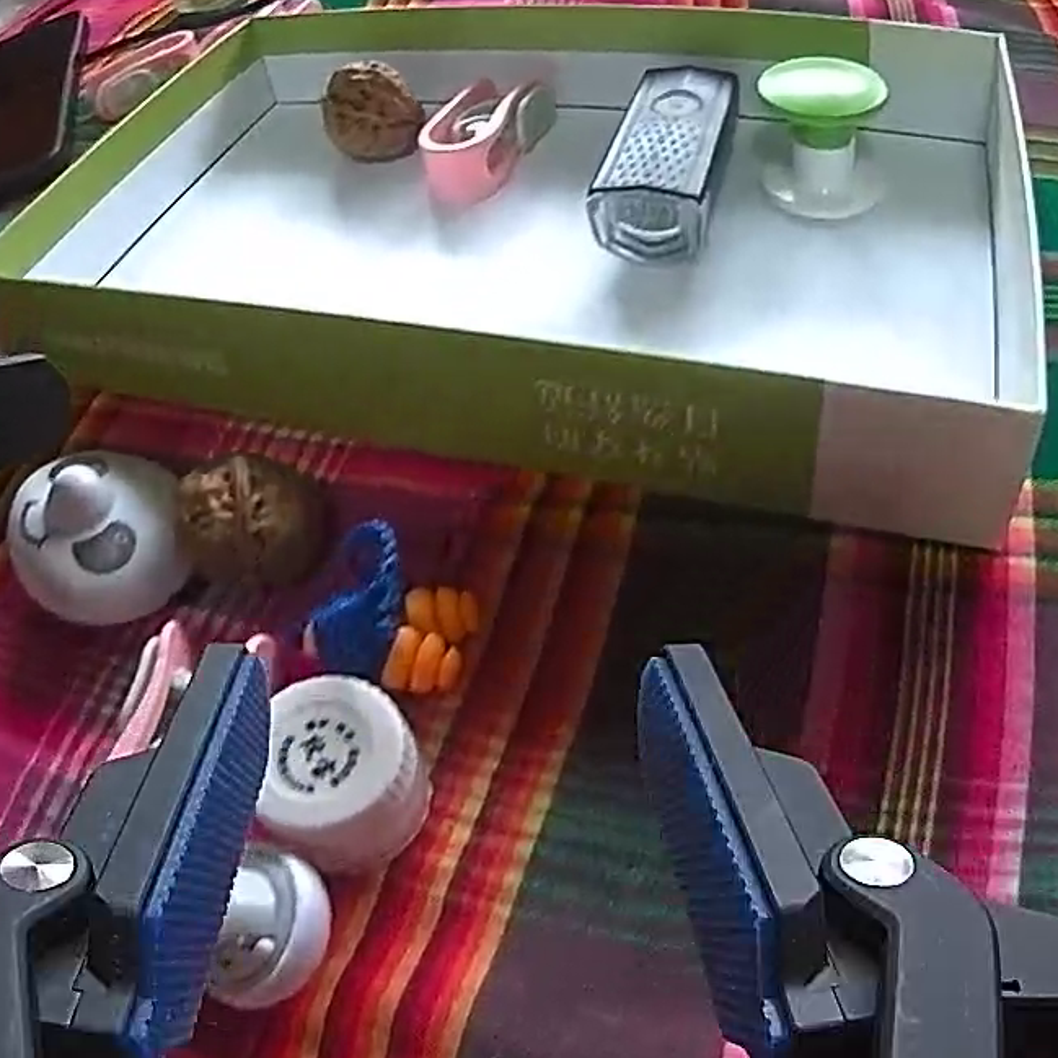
Prompt: Suppose a tracker confused the two and placed the walnut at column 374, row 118 at the white toy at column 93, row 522's location. In the image, is its error toward the left or right?
Response: left

Prompt: If the walnut is ranked as more distant from the camera than the white toy, is that ranking wrong or correct?
Response: correct

Prompt: Rotating the image by a half turn, which half holds the white toy, right or left?
Response: right

Prompt: Would the walnut need a longer hook than the white toy to pull it in to the camera?
Response: yes

